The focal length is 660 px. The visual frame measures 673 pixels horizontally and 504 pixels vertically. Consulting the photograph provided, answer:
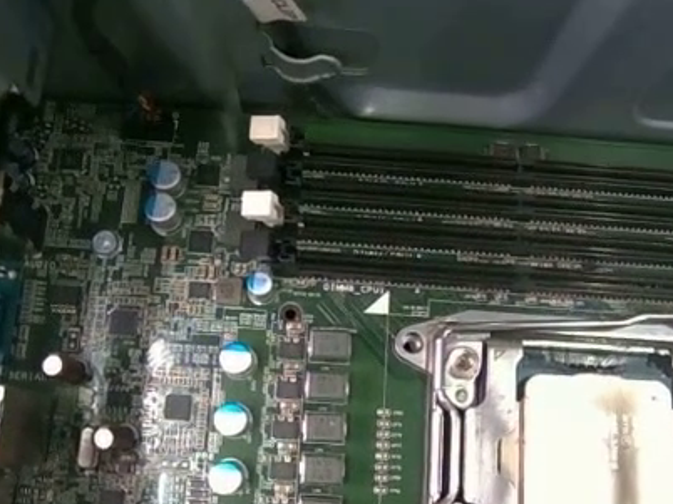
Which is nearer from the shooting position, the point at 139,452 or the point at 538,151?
the point at 139,452

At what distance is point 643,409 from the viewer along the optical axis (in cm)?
16.5

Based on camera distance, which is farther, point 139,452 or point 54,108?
point 54,108

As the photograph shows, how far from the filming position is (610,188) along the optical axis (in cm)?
18.8

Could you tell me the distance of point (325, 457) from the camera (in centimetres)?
16.0

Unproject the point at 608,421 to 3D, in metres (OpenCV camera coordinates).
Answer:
(0.069, 0.043, 0.163)

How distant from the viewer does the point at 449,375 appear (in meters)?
0.169

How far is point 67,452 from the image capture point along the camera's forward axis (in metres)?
0.166

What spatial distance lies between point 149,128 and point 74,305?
0.054 m

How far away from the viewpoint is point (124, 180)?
0.187 meters

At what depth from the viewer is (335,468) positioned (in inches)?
6.28

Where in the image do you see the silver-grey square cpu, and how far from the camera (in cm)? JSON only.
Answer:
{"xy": [603, 461], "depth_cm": 16.1}

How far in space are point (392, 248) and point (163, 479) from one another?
0.085m

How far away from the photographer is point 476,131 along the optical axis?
19.3 cm

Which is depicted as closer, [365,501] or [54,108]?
[365,501]

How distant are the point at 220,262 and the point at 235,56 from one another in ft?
0.174

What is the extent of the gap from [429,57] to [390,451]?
3.98 inches

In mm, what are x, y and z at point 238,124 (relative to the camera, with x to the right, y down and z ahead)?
(-28, -36, 192)
